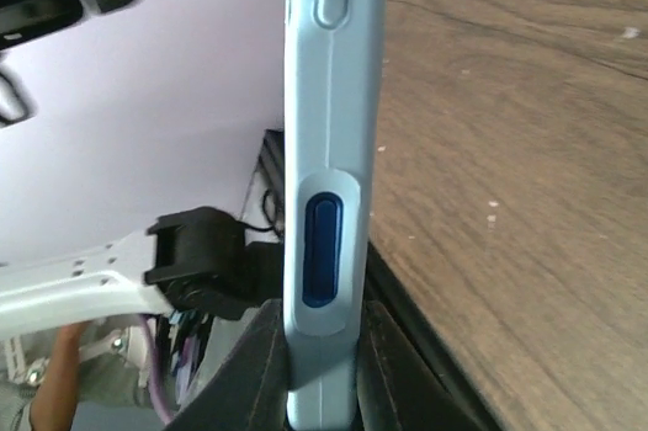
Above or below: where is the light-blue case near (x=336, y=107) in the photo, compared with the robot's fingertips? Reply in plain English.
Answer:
In the photo, the light-blue case near (x=336, y=107) is above the robot's fingertips.
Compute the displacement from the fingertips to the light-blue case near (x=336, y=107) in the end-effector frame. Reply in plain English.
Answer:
0.001 m to the right, 0.050 m up and 0.010 m back from the fingertips.
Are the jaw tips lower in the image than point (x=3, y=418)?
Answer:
No.
